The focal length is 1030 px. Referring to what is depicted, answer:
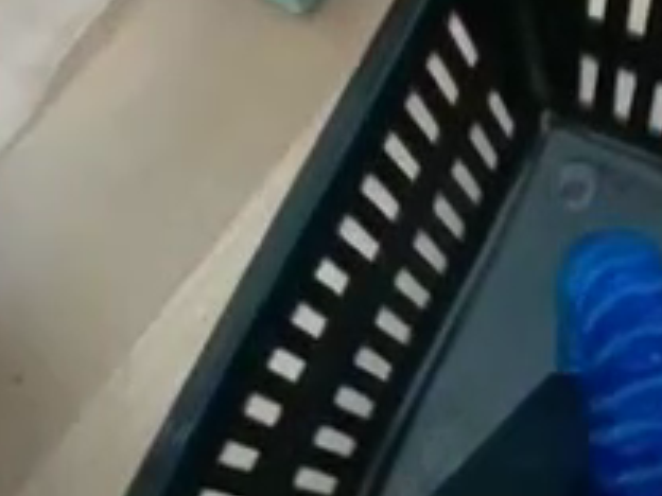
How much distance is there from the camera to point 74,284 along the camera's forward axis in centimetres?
20.5

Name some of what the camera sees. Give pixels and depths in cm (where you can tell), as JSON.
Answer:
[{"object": "blue coiled band", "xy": [615, 341]}, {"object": "coil", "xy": [625, 459], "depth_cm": 8.3}]

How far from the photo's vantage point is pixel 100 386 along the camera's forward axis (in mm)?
197

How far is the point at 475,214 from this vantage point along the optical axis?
0.18 m

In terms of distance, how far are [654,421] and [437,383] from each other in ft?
0.32

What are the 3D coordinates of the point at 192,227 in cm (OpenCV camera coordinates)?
(-2.5, -0.4, 20.2)

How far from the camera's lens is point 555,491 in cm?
7.5

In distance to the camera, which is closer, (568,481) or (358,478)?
(568,481)

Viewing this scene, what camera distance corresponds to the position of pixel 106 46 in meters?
0.22

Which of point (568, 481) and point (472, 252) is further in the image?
point (472, 252)

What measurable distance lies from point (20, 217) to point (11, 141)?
0.02 metres

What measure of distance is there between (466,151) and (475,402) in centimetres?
4.4

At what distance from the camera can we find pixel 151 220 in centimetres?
20.5

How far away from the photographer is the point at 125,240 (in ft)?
0.67

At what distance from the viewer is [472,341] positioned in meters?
0.18

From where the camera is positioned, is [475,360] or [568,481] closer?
[568,481]

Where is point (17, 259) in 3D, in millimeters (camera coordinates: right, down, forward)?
(-58, 2, 209)

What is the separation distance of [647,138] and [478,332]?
46mm
